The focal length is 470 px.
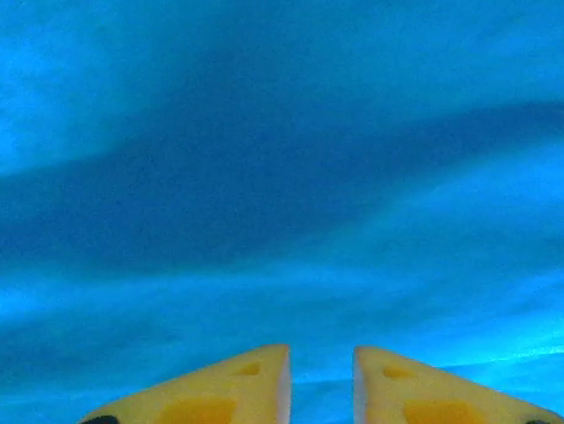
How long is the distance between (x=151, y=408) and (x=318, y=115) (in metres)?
0.077

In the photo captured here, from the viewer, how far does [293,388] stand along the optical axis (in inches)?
5.46

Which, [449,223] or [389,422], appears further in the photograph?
[449,223]

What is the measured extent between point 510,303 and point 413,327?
0.031 meters

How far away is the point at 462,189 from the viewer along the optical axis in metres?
0.128

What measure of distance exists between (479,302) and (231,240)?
0.076 m

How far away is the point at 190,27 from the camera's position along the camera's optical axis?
0.108 m

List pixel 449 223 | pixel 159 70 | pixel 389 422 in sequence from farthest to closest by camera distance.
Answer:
pixel 449 223 → pixel 159 70 → pixel 389 422

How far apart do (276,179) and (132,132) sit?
0.037 metres

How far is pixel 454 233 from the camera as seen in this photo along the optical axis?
5.19 inches

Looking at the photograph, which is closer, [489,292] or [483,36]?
[483,36]

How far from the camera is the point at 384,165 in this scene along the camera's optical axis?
123 millimetres

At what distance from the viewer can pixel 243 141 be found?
118mm

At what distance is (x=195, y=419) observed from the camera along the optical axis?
73mm

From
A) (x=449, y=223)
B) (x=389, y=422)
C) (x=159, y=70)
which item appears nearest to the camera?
(x=389, y=422)

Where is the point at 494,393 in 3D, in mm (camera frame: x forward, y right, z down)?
(69, 32, 27)

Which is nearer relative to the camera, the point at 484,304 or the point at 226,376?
the point at 226,376

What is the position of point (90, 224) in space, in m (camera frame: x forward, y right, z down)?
(0.120, -0.047, 0.003)

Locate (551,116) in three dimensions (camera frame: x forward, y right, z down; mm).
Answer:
(125, 75, -26)

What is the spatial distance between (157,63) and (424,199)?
7.7cm

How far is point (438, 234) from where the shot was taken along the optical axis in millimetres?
131

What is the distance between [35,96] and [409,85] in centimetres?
8.9

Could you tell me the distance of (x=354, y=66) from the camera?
115 mm
